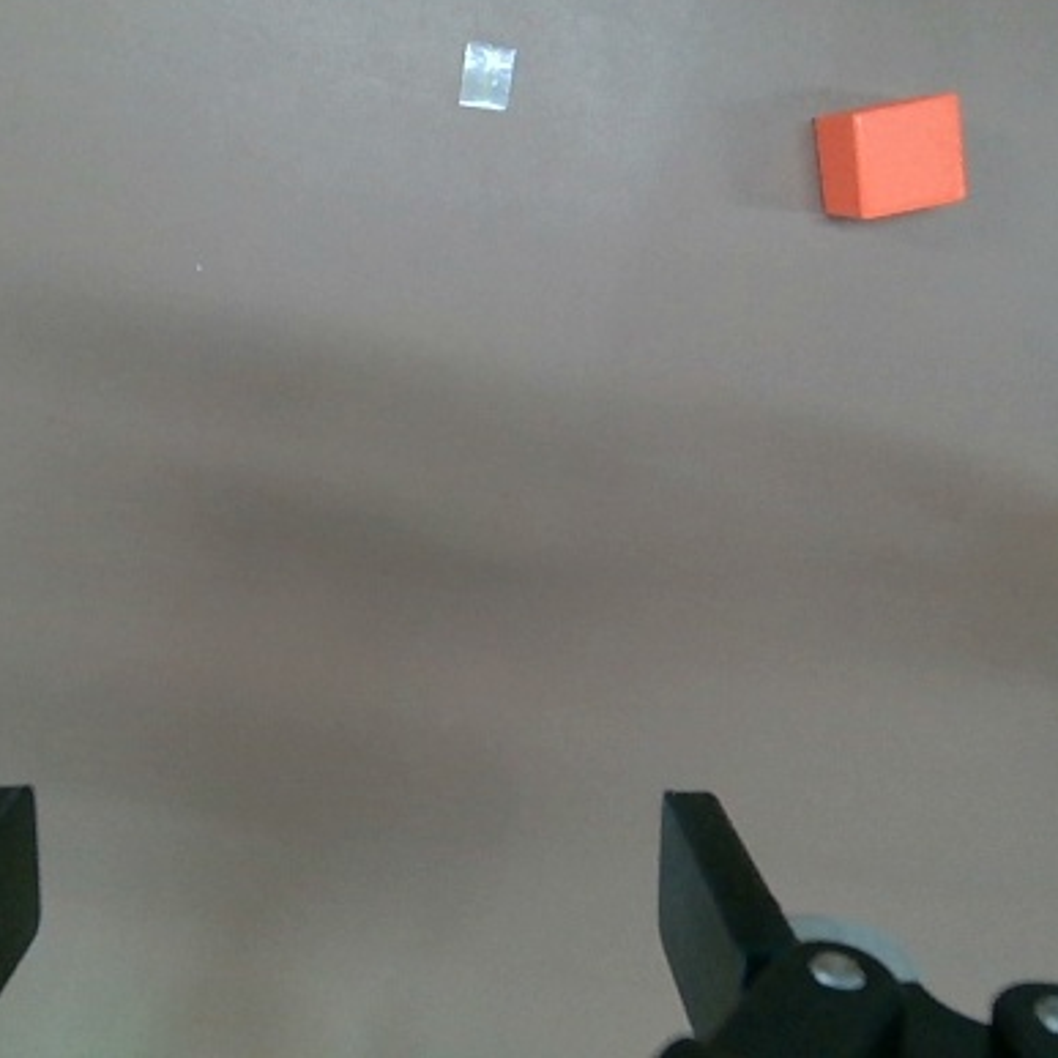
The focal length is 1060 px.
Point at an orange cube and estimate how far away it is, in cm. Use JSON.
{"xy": [895, 157], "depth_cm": 48.6}
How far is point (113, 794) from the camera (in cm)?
60.6
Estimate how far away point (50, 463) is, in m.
0.56
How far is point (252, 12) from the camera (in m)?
0.52
